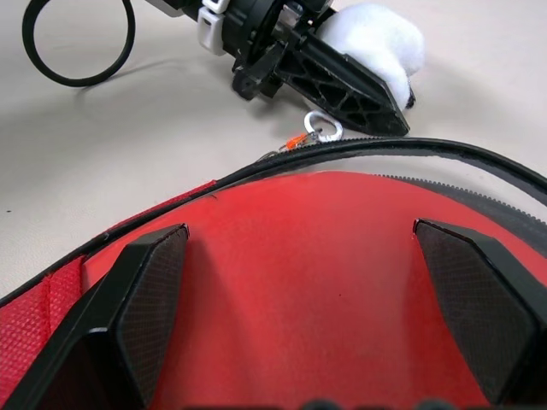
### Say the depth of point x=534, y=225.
12.5 cm

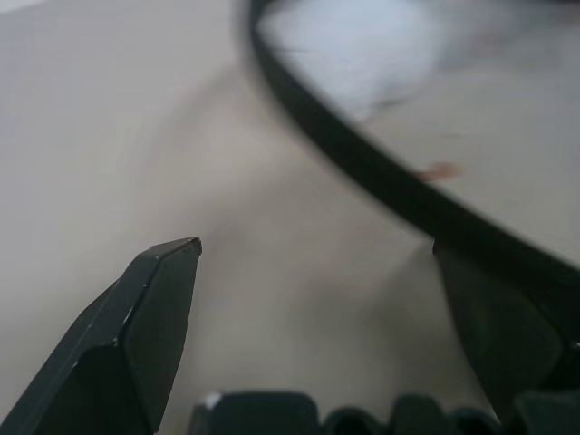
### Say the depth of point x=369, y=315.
9.4 cm

